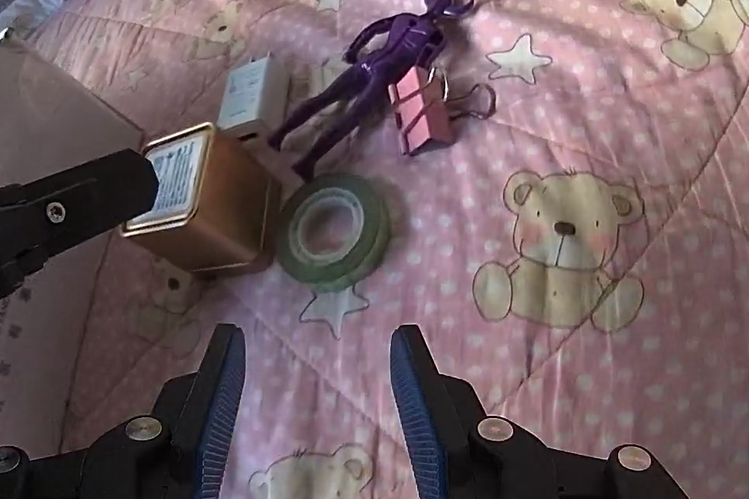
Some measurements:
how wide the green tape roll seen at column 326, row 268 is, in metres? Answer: It's about 0.049 m across.
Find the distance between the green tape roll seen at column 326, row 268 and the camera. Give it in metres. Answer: Its depth is about 0.188 m.
